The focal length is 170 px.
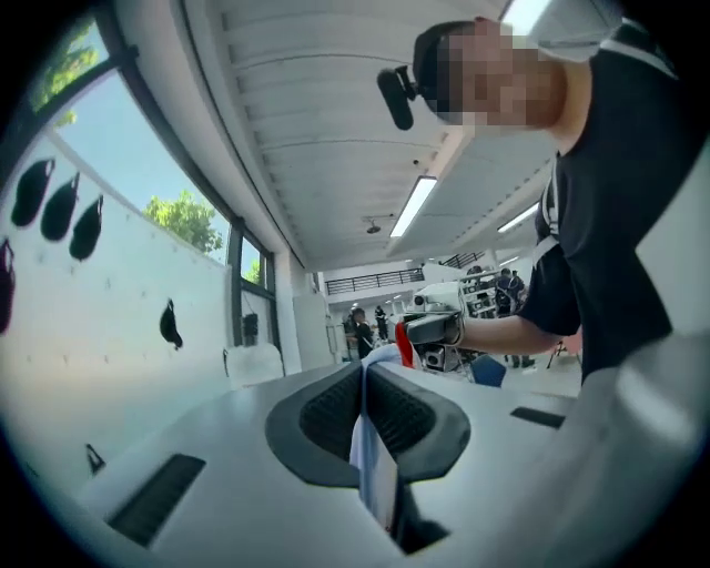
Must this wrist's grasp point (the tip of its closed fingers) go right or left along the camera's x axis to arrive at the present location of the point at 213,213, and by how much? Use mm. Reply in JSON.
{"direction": "left", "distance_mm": 1245}

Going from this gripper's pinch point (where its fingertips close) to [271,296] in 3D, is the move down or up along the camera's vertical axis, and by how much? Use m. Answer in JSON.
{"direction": "down", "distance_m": 0.160}

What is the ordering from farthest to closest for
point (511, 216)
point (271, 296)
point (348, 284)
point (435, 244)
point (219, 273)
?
point (348, 284) > point (435, 244) > point (511, 216) > point (271, 296) > point (219, 273)

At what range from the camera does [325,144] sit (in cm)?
130.4

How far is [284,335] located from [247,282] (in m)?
0.940

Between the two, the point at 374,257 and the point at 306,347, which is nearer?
the point at 306,347

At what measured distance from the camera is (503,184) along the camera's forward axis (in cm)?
185.0

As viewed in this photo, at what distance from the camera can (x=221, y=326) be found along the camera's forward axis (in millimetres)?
1125

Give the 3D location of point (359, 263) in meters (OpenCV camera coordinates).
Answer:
(-0.011, -0.404, 3.770)

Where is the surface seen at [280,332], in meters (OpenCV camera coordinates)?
(-1.121, 0.713, 2.154)

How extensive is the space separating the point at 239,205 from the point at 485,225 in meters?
4.070

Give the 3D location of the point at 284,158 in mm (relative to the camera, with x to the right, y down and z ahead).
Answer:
(-753, -1225, 1360)

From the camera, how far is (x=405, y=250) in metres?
3.858

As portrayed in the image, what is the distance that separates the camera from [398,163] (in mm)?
1616

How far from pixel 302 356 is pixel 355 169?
2.454m

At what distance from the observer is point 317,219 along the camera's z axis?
8.108ft

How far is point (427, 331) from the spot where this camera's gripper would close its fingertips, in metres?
0.116

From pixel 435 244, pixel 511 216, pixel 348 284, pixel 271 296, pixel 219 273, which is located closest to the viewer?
pixel 219 273

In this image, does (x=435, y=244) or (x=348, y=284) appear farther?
(x=348, y=284)

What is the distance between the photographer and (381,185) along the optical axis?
194.6 centimetres

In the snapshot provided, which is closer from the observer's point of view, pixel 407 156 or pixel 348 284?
pixel 407 156

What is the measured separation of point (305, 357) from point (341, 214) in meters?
2.152

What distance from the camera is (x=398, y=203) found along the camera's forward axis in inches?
92.06

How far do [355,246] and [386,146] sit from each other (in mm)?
2324

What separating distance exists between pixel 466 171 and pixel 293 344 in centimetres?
323.8

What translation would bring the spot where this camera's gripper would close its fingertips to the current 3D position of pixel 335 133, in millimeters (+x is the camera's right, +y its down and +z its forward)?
(-231, -1375, 1094)

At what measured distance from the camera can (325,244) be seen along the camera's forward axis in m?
3.338
